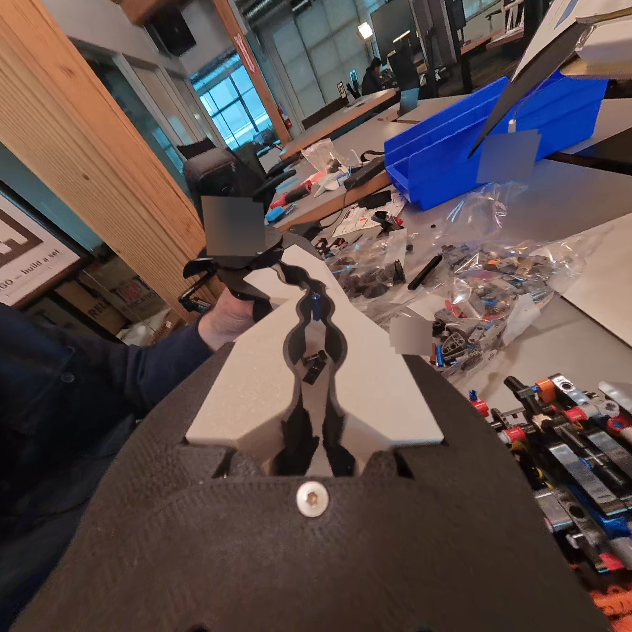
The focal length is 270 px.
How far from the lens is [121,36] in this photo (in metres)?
3.314

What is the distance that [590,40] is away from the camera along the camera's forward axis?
17.8 cm

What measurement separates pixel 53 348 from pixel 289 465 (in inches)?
12.51

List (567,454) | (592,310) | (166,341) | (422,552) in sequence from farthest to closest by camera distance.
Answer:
1. (166,341)
2. (592,310)
3. (567,454)
4. (422,552)

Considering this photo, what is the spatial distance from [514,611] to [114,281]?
331.2 centimetres

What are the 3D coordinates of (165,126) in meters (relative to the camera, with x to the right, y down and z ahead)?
(-2.040, -2.568, 3.600)

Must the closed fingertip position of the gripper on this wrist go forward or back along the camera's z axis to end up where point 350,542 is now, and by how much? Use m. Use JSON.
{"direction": "back", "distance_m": 0.108}

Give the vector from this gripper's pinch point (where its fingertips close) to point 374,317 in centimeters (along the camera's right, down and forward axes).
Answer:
(7.5, 1.7, 18.9)

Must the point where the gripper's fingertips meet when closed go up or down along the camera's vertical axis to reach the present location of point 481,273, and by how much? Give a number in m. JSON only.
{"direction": "up", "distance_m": 0.035}

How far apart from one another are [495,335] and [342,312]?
0.547 feet

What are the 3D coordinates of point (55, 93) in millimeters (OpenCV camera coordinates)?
(-470, -401, 478)

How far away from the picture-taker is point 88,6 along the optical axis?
291.8 cm

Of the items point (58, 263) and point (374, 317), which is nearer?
point (374, 317)

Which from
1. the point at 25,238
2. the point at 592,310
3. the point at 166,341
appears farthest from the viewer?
the point at 25,238

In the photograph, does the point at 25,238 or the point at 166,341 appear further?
the point at 25,238

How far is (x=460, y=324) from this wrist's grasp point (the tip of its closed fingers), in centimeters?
18.5

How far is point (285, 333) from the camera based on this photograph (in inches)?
3.85

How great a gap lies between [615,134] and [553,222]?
234 millimetres

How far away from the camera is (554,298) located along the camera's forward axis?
9.88 inches

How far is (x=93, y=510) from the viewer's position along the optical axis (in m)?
0.051

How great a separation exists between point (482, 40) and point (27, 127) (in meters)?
4.344

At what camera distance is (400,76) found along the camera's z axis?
3.650 metres

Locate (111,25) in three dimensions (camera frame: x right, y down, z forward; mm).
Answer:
(-2455, -3484, 3177)

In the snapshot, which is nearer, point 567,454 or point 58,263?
point 567,454

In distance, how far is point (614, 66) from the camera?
7.02 inches

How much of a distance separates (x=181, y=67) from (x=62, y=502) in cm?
678.0

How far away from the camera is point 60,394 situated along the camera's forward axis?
12.11 inches
